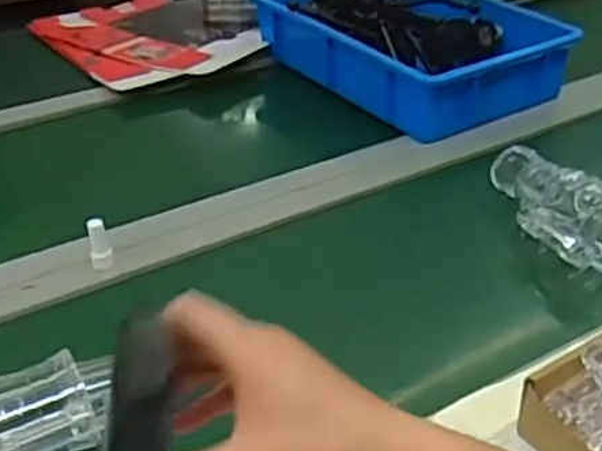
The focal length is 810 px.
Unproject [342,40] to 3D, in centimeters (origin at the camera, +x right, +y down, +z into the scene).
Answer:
(5.4, -24.0, 105.6)

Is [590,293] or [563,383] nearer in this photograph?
[563,383]

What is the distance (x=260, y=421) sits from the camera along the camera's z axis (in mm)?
333

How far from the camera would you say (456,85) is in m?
0.966

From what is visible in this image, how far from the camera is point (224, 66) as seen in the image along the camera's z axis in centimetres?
117.4

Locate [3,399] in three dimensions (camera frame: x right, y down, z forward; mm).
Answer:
(-202, 119, 559)

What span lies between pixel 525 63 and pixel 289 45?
0.334m

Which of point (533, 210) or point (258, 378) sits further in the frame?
point (533, 210)

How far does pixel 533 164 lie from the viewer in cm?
87.4

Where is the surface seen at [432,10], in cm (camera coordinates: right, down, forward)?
(18.4, -30.0, 113.0)

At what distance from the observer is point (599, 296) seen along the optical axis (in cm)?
78.5

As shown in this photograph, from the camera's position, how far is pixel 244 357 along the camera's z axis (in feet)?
1.142

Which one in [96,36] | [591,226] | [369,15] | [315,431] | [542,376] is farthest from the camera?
[96,36]

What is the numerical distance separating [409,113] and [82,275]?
1.475 ft

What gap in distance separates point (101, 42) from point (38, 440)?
33.42 inches

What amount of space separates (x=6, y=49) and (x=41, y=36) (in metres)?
0.092

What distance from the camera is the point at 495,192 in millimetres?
893

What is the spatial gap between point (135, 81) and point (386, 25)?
1.170 feet

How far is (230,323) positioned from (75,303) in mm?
395

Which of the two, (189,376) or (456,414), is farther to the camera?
(456,414)

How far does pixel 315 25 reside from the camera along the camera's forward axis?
43.26 inches

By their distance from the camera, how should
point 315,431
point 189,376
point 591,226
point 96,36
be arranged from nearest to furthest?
point 315,431
point 189,376
point 591,226
point 96,36

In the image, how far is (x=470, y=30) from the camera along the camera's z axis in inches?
41.30
